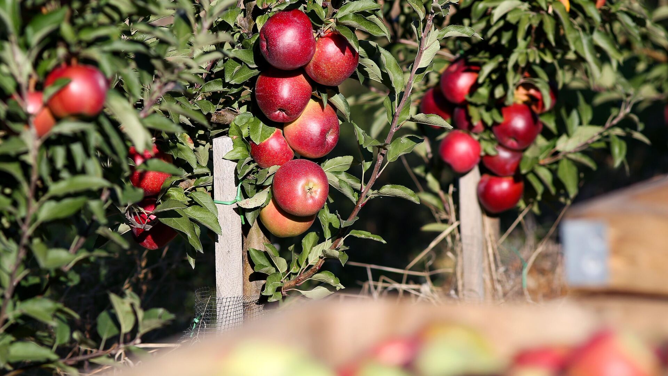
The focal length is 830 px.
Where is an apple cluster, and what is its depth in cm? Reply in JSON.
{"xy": [299, 116], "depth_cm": 120.5}
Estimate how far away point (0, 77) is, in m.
0.84
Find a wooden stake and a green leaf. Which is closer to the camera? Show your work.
Wooden stake: pixel (228, 239), depth ≈ 124.7 cm
Green leaf: pixel (129, 120), depth ≈ 89.3 cm
Comparison: 89.3 < 124.7
Closer to the camera: green leaf
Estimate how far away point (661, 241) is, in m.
0.78
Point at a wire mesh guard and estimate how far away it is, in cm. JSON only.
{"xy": [220, 314], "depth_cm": 124.3}
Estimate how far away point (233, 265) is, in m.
1.26
